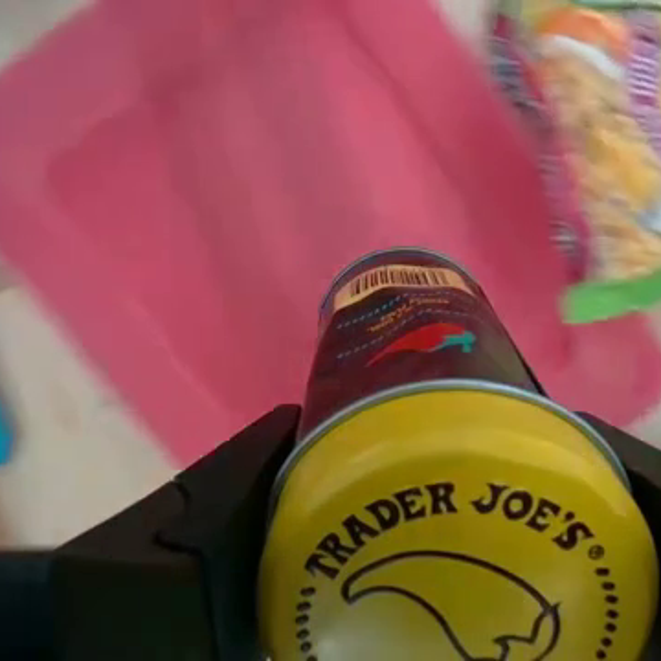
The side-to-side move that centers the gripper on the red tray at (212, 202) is 0.090 m to the left.
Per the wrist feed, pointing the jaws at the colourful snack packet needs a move up.
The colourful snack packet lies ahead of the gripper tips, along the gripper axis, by 0.151 m.
